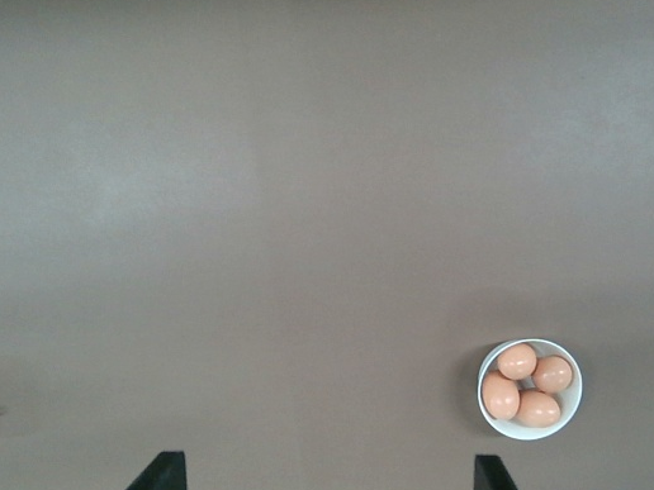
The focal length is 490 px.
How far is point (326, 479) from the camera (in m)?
0.606
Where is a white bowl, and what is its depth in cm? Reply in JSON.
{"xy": [568, 399], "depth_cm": 55.6}
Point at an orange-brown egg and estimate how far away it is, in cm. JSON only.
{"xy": [500, 391], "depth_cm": 54.8}
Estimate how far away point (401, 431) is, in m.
0.599
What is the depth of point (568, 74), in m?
0.546
